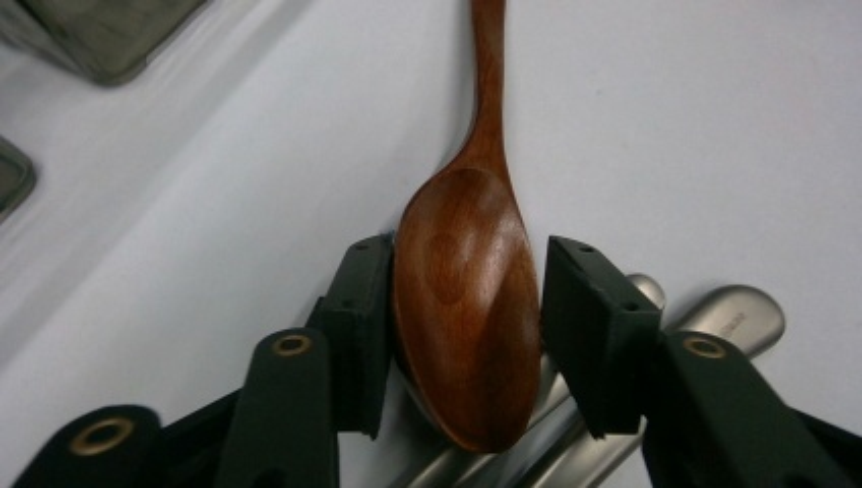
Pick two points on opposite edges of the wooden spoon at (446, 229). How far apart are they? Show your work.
Real span ≈ 2.7 cm
Edge pixels: (397, 236), (520, 221)
Apparent span = √((520 − 397)² + (236 − 221)²) = 124 px
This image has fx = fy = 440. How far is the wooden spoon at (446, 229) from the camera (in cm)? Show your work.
Distance from the camera = focal length × real span / apparent span = 440 × 2.7 / 124 = 9.6 cm
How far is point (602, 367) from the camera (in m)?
0.070
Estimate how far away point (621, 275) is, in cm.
7.8
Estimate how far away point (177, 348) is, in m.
0.108
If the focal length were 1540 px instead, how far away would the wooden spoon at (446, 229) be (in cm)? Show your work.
Distance from the camera = focal length × real span / apparent span = 1540 × 2.7 / 124 = 33.5 cm
